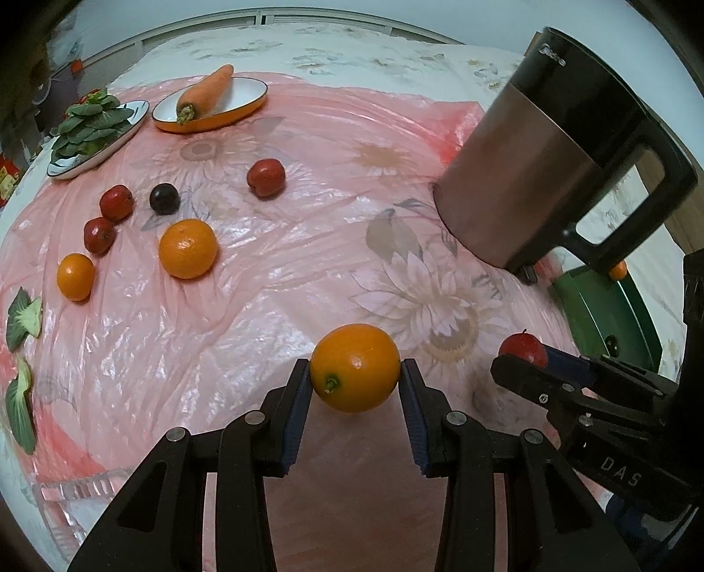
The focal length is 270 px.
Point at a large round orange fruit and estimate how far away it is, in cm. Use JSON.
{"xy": [355, 364], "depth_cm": 10.0}
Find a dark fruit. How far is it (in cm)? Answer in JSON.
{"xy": [165, 201], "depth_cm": 17.6}
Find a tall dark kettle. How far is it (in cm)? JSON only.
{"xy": [522, 185], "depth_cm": 18.0}
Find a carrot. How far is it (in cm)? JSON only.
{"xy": [199, 100], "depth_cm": 21.4}
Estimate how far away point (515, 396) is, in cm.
17.0
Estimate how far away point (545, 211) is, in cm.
18.4
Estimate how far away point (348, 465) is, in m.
0.13
